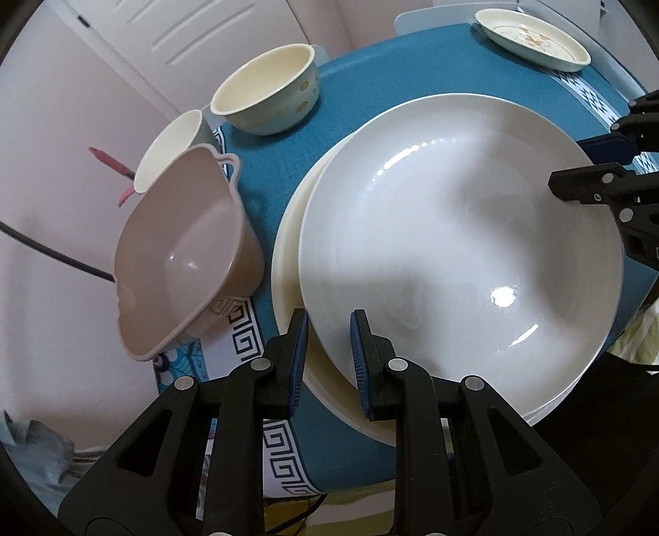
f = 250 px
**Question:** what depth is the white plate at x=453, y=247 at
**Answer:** 142 millimeters

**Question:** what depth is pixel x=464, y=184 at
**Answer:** 141 millimeters

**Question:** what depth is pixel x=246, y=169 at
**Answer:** 245 millimeters

